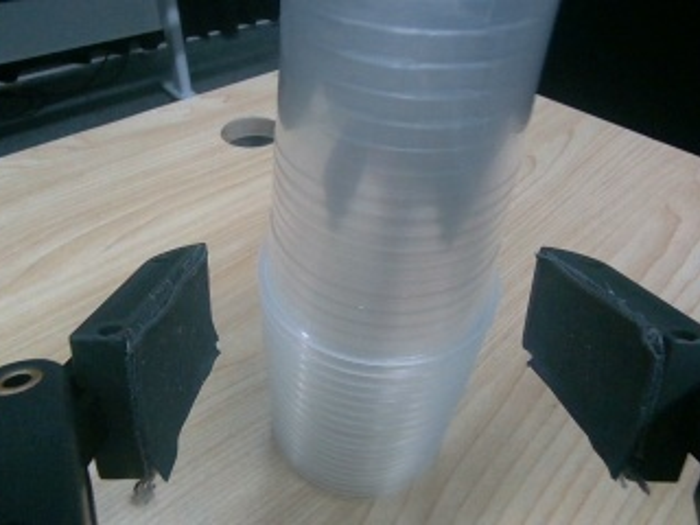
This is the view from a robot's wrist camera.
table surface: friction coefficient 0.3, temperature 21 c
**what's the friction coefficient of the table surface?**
it's 0.3

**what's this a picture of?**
a stack of clear ribbed plastic cups or containers on a wooden-looking table, with black gripper fingers on either side.

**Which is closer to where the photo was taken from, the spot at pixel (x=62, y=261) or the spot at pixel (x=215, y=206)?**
The closer one is the spot at pixel (x=62, y=261).

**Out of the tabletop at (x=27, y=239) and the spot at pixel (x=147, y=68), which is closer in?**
The tabletop at (x=27, y=239) is closer to the camera.

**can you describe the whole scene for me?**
a tall stack of clear, ribbed plastic cups or containers stands on a light wood-grain table, between two black gripper fingers. there's a round hole in the table behind the stack. the background is dark, with a pale leg or post at the upper left.

